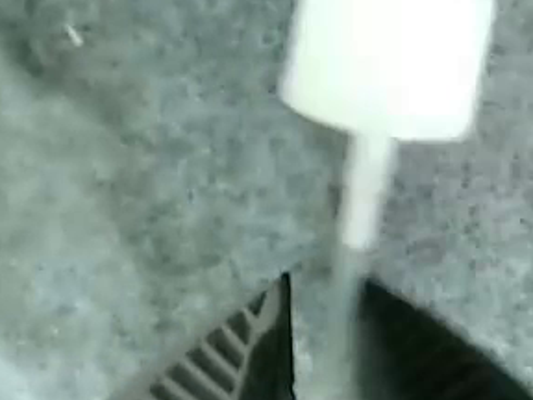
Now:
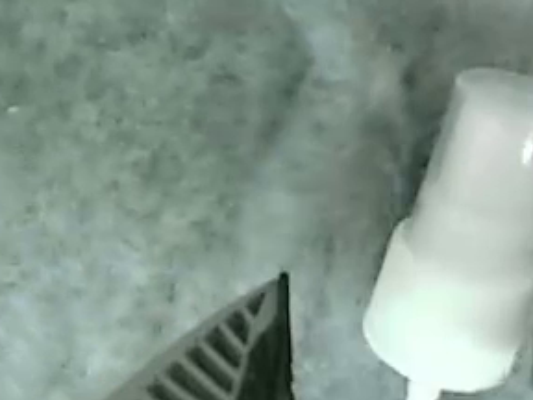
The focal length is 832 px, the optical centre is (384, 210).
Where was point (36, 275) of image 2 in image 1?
out of view
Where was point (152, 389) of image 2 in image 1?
on the gripper
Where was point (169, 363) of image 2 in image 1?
on the gripper
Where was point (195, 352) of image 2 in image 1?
on the gripper
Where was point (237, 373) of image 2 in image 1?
on the gripper
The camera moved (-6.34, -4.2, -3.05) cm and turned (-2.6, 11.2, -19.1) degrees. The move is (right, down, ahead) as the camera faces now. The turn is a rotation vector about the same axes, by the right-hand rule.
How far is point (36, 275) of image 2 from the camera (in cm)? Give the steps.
Match in image 1: out of view, so can't triangulate
Estimated depth ≈ 13.1 cm
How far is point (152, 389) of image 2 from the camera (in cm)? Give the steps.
Match in image 1: it moves with the camera, so can't triangulate
Estimated depth ≈ 10.0 cm
